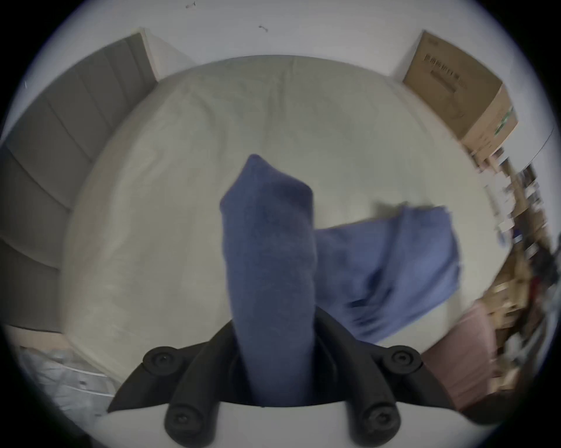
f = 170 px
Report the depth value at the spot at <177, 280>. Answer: Approximately 172 millimeters.
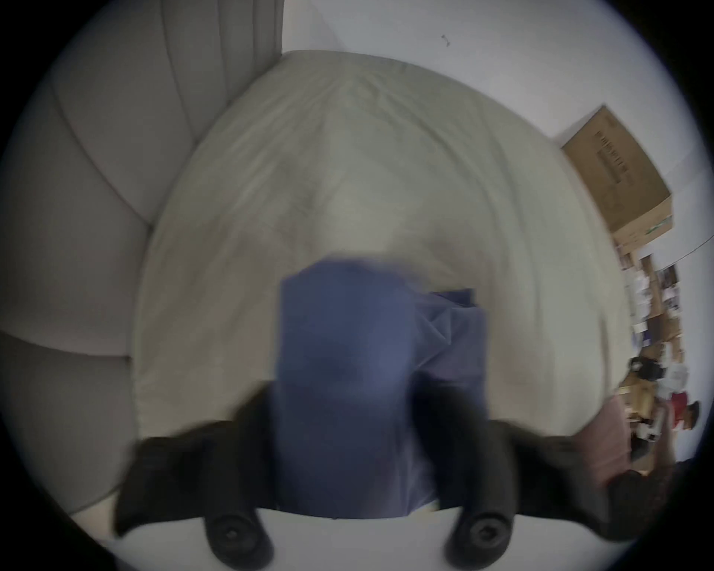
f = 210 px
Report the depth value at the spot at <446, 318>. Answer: Approximately 184 millimeters.
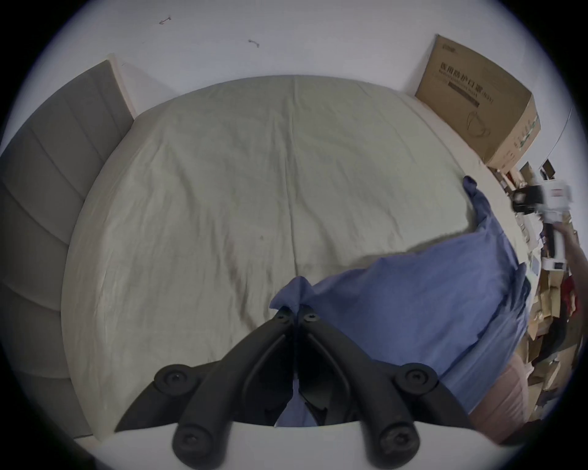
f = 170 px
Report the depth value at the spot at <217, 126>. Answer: Approximately 316 millimeters.
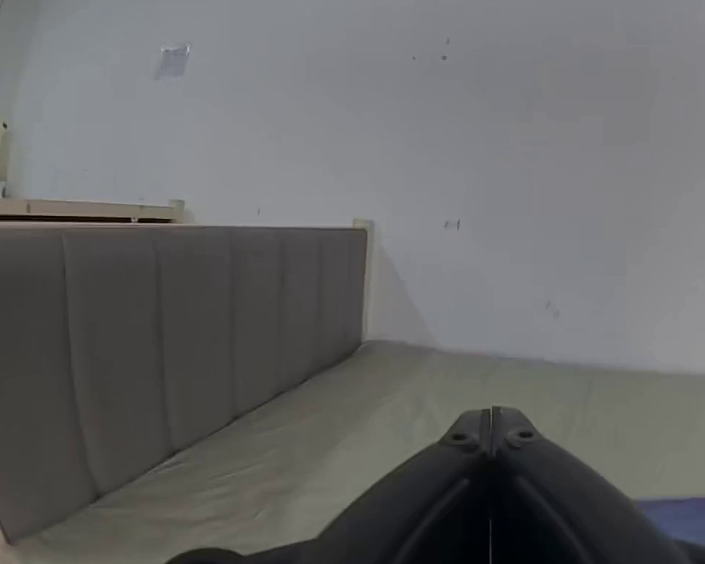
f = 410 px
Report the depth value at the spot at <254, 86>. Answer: Approximately 1506 millimeters.
